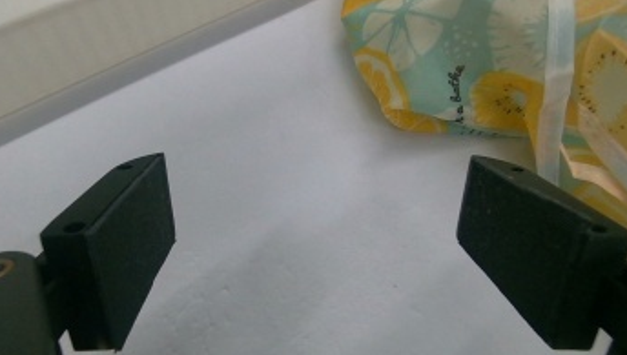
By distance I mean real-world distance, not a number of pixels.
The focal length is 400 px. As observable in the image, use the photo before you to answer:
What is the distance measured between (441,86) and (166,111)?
4.52 inches

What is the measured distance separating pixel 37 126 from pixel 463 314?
0.588ft

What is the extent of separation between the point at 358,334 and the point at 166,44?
15.1 cm

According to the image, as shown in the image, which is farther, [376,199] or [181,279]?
[376,199]

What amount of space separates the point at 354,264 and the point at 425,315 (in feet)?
0.094

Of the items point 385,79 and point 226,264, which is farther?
point 385,79

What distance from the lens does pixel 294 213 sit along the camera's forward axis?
148mm

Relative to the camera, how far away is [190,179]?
15.1 cm

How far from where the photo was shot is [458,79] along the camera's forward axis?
164 millimetres

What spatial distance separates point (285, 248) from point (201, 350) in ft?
0.142

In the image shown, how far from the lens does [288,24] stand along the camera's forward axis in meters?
0.198

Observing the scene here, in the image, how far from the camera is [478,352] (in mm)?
129

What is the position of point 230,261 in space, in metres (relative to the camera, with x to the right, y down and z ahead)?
(-0.029, 0.029, 0.137)

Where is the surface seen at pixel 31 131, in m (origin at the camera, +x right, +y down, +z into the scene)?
(-0.116, -0.019, 0.156)

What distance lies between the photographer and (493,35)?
155mm

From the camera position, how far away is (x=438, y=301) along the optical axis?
13.6 centimetres

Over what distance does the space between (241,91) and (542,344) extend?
0.148 m

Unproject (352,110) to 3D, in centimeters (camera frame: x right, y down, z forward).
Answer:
(1.7, -2.9, 17.4)

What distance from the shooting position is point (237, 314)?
0.419ft

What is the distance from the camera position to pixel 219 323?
12.6 centimetres

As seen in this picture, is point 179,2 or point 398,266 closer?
point 398,266
